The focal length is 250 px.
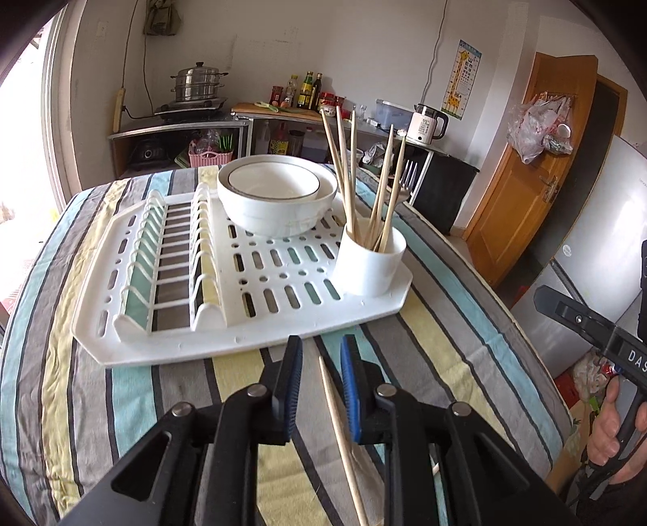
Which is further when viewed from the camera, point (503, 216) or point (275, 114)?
point (503, 216)

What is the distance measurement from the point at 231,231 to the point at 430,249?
1.047ft

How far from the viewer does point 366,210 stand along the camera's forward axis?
44.2cm

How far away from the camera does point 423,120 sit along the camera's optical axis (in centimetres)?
106.0

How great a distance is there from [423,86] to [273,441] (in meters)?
1.978

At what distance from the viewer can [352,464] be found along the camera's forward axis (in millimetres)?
151

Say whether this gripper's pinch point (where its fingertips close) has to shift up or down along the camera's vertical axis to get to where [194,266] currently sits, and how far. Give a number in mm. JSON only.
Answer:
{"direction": "up", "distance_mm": 47}

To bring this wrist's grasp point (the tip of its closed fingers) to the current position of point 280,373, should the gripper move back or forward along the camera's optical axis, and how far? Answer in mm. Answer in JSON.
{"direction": "back", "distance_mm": 41}

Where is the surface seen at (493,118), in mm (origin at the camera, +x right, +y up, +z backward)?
(1376, 1260, -1291)

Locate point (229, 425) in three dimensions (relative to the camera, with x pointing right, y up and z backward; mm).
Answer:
(-26, -43, -61)

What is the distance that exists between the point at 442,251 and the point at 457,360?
22.2 cm

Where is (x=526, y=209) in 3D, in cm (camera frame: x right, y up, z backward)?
(131.8, 43.7, -113.0)

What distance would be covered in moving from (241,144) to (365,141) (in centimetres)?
88.1

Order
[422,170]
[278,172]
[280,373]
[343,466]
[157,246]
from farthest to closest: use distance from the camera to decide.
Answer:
[422,170] > [278,172] > [157,246] > [343,466] > [280,373]

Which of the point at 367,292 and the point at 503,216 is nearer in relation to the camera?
the point at 367,292

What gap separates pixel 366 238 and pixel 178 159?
118.3 cm

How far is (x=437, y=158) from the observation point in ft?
4.893

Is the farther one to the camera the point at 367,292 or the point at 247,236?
the point at 247,236

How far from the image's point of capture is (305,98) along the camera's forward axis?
1210mm

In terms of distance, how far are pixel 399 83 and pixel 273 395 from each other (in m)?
1.855

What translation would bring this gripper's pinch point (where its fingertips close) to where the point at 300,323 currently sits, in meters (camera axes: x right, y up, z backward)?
(-0.018, -0.007, -0.096)

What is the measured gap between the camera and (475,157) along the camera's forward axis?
5.244ft

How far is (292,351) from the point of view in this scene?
10.5 cm

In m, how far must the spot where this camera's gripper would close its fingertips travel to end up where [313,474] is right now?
0.111

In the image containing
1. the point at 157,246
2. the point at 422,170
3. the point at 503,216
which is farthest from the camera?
the point at 503,216

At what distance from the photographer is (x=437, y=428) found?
0.203ft

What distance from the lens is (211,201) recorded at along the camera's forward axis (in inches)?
14.05
